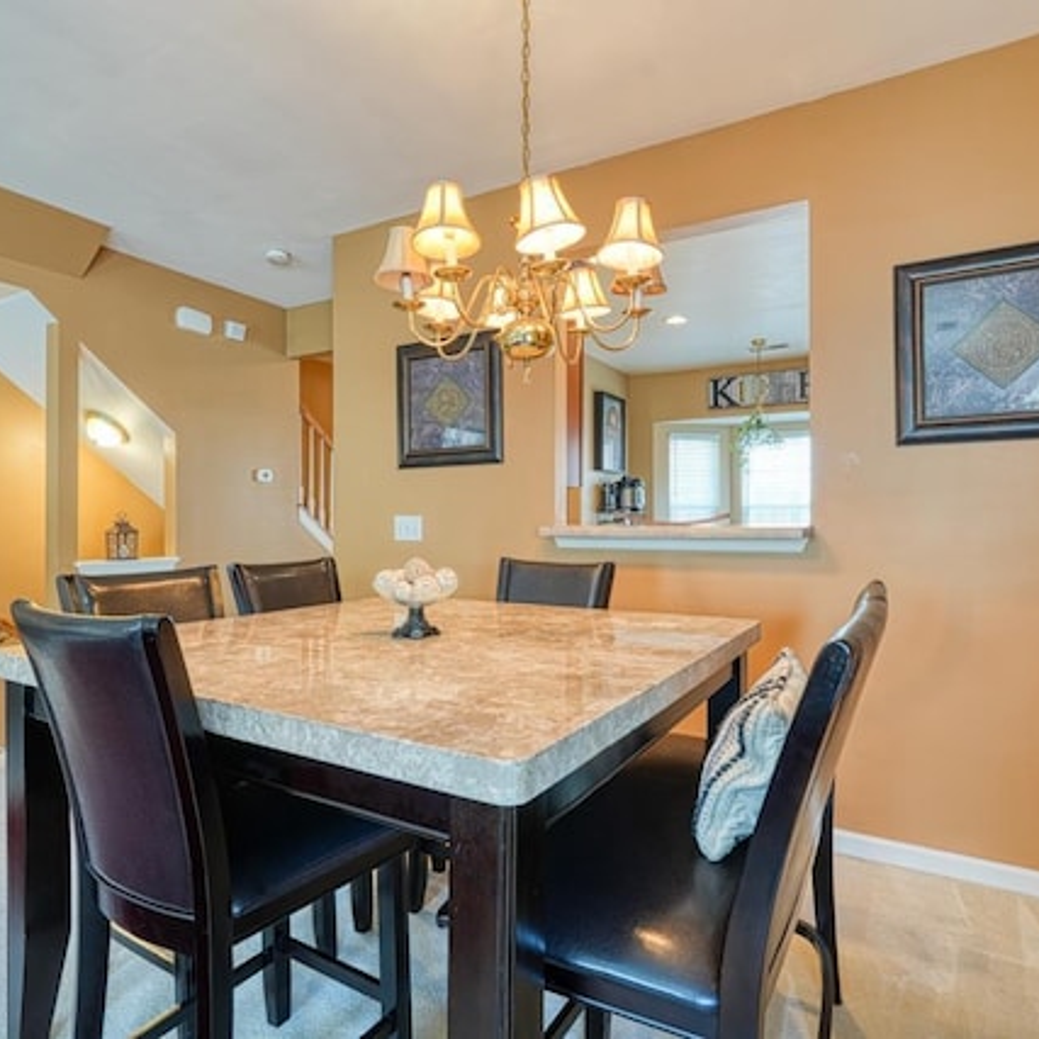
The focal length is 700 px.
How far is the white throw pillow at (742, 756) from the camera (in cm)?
106.0
